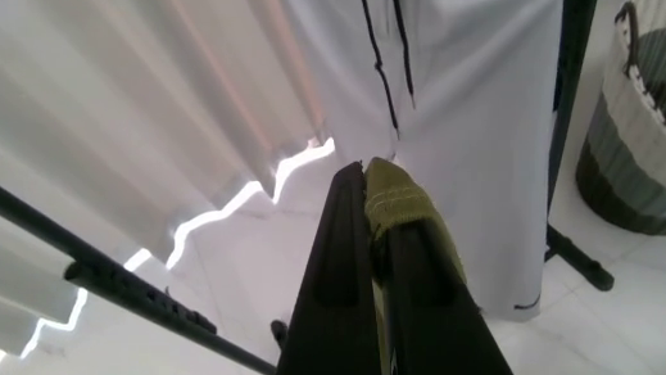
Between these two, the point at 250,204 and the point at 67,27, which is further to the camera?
the point at 250,204

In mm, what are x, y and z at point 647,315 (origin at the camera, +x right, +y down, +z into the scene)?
(694, 282, 917)

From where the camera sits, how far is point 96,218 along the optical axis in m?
1.193

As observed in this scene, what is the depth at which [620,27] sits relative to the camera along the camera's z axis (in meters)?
0.763

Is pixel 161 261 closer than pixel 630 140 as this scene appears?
No

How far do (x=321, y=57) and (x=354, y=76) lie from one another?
0.045 meters

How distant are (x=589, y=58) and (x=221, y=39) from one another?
3.801ft

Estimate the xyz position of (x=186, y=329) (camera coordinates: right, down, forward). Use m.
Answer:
(-0.215, 0.209, 0.613)

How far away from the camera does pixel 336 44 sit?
0.472m

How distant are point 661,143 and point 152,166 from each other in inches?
46.88

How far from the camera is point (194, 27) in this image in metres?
1.019

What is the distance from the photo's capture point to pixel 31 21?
2.775 ft

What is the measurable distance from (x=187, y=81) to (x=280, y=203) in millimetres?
502

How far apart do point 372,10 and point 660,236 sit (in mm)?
996

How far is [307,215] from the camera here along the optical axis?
134.8 centimetres

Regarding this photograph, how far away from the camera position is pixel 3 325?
4.178 ft

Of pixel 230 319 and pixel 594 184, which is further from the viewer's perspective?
pixel 230 319

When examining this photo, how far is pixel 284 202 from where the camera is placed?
1406 mm

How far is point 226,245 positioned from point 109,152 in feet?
1.506

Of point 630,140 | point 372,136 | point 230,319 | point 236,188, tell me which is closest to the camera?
point 372,136

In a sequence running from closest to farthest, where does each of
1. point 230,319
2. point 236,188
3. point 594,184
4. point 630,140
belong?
point 630,140 → point 594,184 → point 230,319 → point 236,188

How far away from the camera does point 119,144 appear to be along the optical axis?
1114 millimetres

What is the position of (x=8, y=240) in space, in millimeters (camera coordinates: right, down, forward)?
(-894, 147, 1137)
